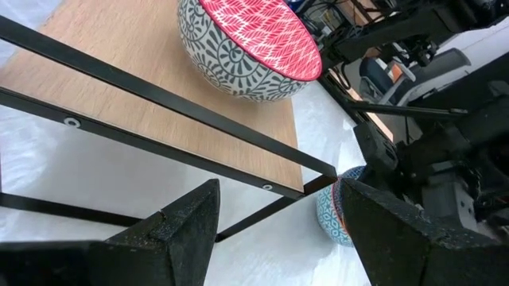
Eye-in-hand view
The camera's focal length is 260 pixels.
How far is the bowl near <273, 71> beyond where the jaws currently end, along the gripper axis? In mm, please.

around 67mm

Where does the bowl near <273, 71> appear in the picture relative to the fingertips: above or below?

above

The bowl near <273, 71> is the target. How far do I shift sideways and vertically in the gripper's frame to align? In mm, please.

1mm left, 44mm up

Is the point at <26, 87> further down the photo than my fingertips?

no

